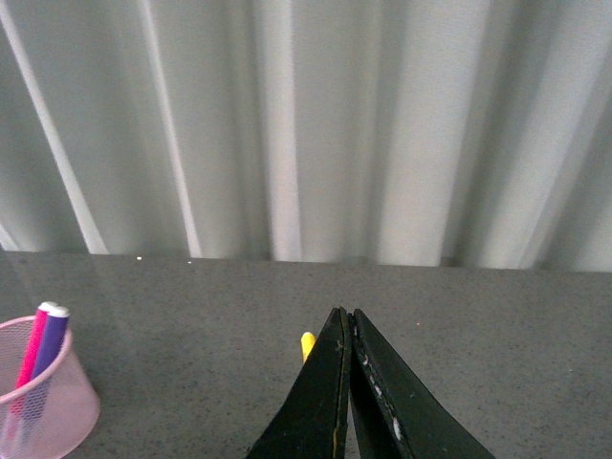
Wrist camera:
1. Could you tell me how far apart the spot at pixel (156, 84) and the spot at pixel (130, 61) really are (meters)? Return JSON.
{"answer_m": 0.081}
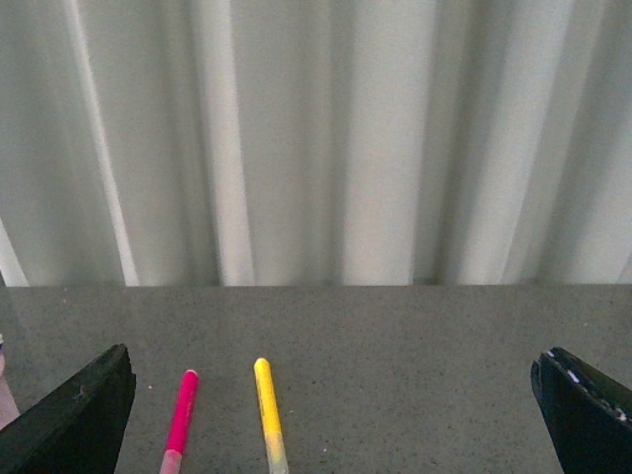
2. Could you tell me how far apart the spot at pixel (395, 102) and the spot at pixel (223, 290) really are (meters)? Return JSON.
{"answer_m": 0.312}
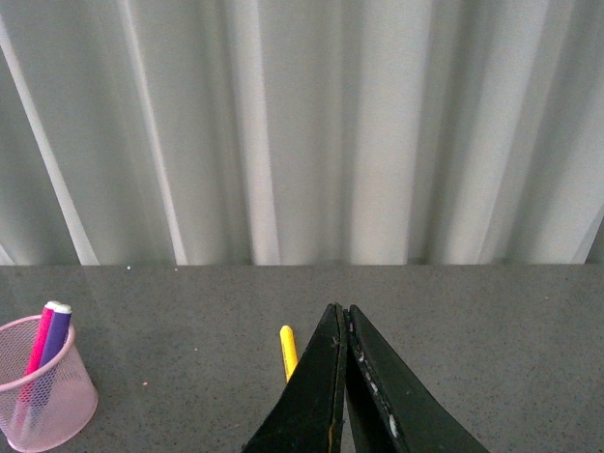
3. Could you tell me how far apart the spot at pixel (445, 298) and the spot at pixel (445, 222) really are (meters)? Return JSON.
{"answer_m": 0.132}
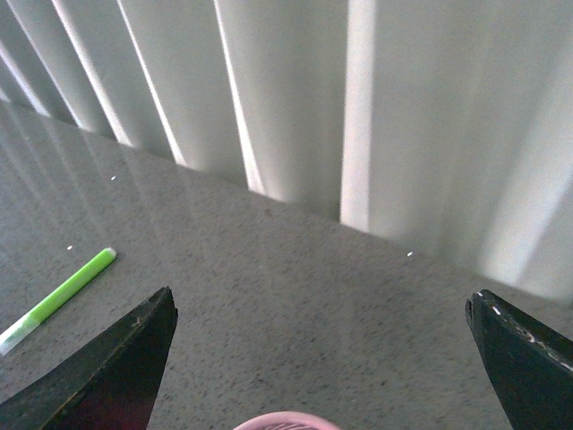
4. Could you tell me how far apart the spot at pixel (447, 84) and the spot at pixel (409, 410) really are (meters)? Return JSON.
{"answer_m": 0.260}
